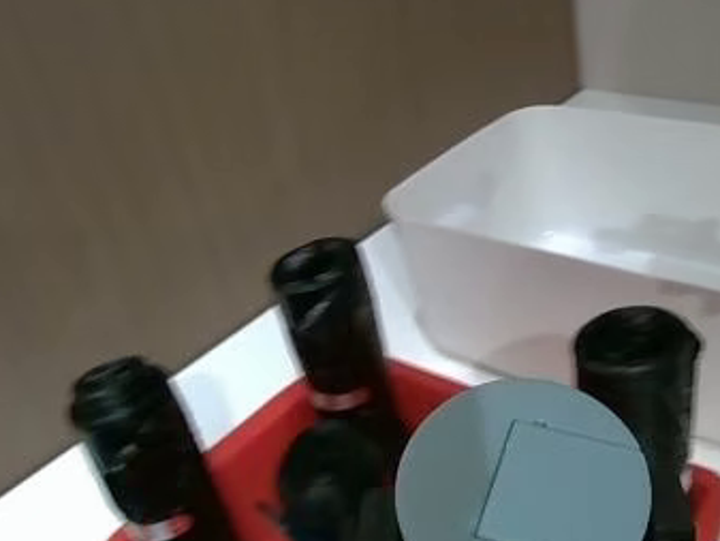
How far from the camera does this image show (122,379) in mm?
361

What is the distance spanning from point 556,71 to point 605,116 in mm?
338

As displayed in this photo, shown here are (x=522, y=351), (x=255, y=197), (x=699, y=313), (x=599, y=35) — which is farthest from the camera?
(x=599, y=35)

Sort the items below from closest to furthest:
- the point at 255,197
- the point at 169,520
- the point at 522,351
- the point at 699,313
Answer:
the point at 169,520, the point at 699,313, the point at 522,351, the point at 255,197

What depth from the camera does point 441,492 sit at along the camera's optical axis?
16.7 centimetres

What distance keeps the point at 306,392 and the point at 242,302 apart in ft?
0.705

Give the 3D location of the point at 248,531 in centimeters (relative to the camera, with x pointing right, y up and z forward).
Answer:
(-5.8, -13.9, 46.9)

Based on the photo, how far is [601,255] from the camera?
652mm

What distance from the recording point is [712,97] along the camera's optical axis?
2.767ft

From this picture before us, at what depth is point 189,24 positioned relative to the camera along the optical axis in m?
0.588

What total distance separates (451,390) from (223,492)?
5.03 inches

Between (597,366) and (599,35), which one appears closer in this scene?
(597,366)

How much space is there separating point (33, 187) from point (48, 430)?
6.34 inches

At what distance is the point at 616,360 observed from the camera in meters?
0.301

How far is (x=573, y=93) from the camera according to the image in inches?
38.03

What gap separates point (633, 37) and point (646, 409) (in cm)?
67.7

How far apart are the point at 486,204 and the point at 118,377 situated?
0.352 metres

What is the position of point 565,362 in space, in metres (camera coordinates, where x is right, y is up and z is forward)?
(0.126, -0.057, 0.509)

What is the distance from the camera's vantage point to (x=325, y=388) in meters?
0.426

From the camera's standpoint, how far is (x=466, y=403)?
0.177 metres

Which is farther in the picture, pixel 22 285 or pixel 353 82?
pixel 353 82

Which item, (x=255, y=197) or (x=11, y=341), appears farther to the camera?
(x=255, y=197)

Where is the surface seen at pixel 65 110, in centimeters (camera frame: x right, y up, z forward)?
(-17.7, 9.8, 54.1)
